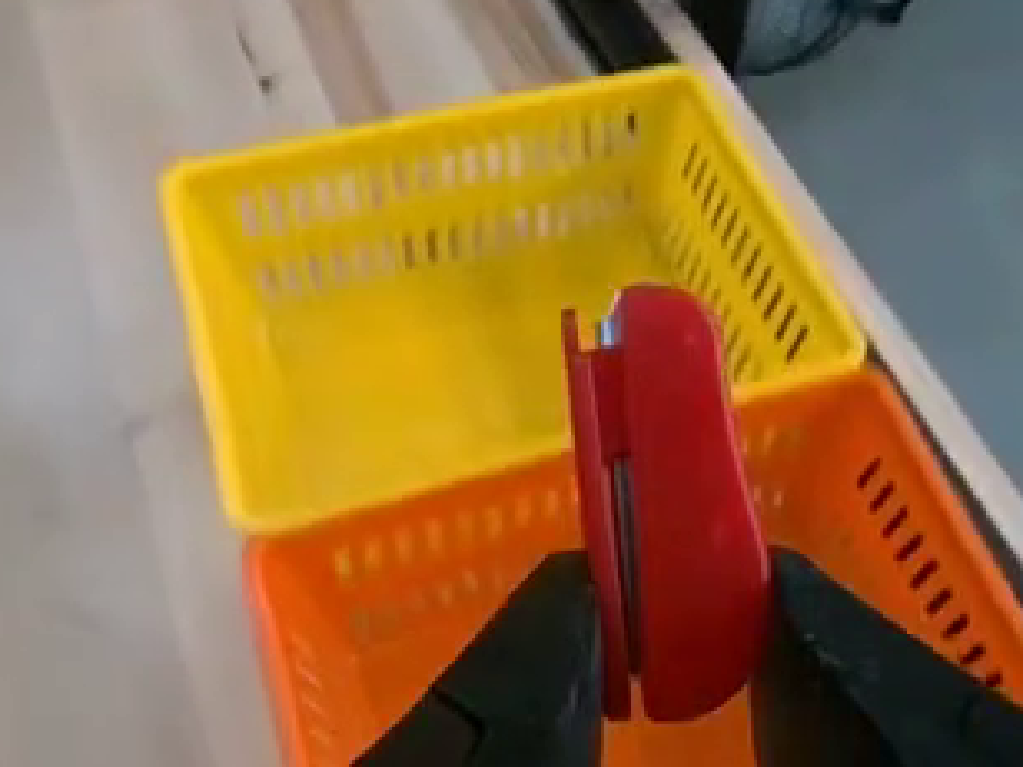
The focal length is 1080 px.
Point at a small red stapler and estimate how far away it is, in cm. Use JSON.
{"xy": [662, 493], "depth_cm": 9.5}
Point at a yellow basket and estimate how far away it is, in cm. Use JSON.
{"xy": [463, 260], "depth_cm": 32.1}
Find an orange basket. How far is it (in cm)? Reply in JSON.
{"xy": [895, 559], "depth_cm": 25.8}
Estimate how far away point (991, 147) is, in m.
1.54
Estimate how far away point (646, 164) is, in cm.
32.4
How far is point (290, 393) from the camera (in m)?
0.30
